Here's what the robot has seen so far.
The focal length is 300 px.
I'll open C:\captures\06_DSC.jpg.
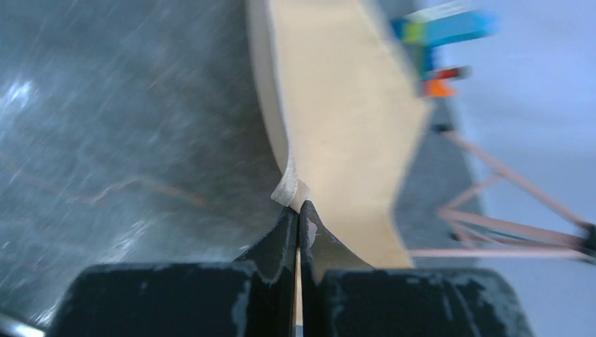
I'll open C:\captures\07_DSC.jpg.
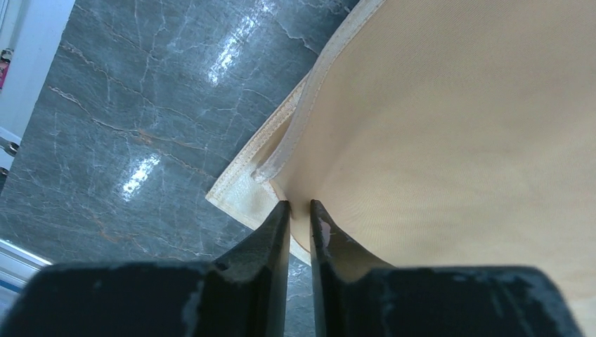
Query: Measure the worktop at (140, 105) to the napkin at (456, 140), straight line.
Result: 16.3 centimetres.
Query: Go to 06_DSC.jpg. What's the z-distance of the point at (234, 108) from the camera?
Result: 35.3 centimetres.
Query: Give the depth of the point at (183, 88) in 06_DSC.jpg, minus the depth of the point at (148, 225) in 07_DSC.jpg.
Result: 10.4 centimetres.
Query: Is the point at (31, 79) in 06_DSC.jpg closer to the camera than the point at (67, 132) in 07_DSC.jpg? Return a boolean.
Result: False
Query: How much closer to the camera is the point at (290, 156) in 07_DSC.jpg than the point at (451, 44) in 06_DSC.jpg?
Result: 47.1 centimetres.
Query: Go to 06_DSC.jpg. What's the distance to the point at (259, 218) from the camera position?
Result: 39.3 centimetres.
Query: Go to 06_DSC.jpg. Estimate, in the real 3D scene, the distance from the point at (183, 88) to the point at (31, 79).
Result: 11.8 centimetres.
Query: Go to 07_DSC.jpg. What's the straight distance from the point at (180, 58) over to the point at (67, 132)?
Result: 8.7 centimetres.
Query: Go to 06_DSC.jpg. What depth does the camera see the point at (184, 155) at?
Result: 32.3 centimetres.
